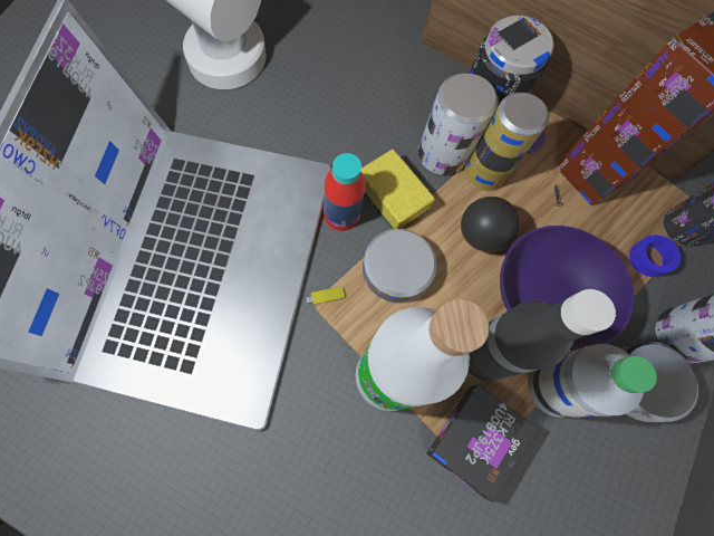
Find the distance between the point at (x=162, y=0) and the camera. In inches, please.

28.2 inches

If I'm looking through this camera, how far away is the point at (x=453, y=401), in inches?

22.1 inches

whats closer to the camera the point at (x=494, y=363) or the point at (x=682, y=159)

the point at (x=494, y=363)

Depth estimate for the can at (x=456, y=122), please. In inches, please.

21.3 inches

